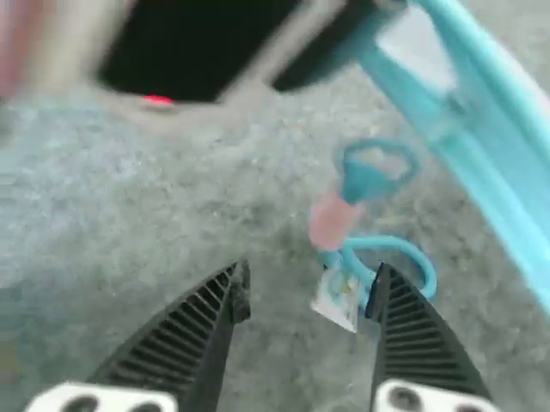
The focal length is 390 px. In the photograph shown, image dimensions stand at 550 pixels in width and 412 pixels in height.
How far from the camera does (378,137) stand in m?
0.238

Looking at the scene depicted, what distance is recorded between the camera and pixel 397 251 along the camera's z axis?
0.208 metres

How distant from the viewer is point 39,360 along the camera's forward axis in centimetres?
15.9

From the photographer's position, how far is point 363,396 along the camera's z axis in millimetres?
175

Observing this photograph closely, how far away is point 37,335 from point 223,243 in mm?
87

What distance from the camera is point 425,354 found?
0.286 feet

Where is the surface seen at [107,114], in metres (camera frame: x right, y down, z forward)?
(-0.096, -0.050, 0.212)

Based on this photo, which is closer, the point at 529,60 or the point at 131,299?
the point at 131,299

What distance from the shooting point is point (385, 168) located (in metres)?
0.229

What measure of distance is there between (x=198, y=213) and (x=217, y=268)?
0.100 ft

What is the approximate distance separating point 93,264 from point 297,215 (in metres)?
0.101

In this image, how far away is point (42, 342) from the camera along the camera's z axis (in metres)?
0.162

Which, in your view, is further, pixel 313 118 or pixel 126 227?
pixel 313 118

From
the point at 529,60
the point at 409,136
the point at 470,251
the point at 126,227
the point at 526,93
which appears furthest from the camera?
the point at 529,60

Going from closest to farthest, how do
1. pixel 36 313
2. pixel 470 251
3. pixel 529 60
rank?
1. pixel 36 313
2. pixel 470 251
3. pixel 529 60

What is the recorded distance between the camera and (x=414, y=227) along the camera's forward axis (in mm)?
216

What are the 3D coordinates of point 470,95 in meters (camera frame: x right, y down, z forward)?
(0.053, -0.031, 0.110)

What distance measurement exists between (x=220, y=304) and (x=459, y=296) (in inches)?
5.85

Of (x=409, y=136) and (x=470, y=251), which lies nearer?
(x=470, y=251)

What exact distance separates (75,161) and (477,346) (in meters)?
0.223

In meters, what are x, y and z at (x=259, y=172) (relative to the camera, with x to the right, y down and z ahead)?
(-0.013, -0.019, 0.213)

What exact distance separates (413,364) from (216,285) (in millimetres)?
57

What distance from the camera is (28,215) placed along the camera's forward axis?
7.16 inches
